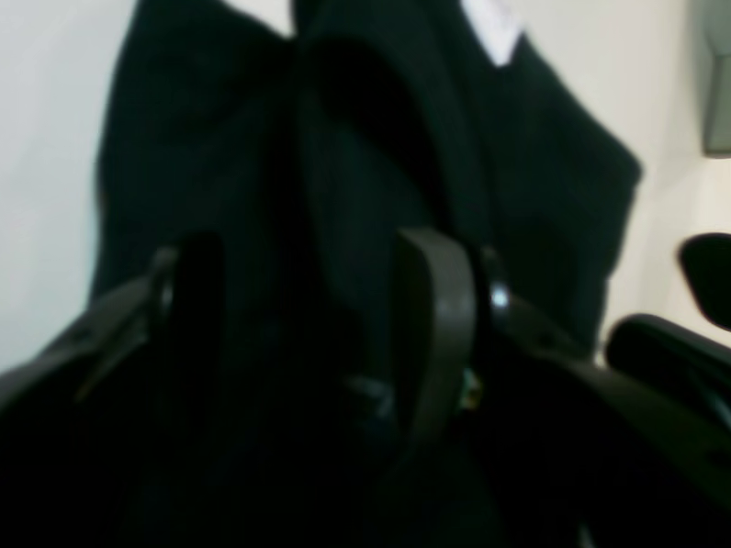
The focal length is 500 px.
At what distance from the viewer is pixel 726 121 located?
499mm

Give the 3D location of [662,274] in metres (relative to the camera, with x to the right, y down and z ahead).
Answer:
(0.247, 0.001, 0.446)

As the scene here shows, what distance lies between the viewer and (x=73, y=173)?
0.405 feet

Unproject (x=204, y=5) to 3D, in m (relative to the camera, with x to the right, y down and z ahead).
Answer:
(-0.045, -0.075, 0.137)

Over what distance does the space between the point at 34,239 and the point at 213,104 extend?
5.8 centimetres

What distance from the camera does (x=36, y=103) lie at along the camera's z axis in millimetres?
117

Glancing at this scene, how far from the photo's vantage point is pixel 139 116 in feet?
0.400

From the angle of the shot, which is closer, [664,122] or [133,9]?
[133,9]

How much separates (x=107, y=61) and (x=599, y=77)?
307mm

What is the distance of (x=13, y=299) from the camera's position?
11.4cm

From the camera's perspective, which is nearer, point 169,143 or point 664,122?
point 169,143

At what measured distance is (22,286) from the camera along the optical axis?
0.379 ft

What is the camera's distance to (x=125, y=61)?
12.8cm

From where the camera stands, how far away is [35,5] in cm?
11.6

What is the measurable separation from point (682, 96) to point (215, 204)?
1.477 ft

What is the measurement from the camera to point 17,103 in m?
0.115

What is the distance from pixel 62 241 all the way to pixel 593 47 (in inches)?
12.85

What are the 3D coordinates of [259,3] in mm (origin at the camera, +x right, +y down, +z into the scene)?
(-32, -81, 150)

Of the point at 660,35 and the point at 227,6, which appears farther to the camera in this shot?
the point at 660,35

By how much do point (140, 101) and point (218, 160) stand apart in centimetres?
2.4

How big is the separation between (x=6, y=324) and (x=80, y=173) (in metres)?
0.043
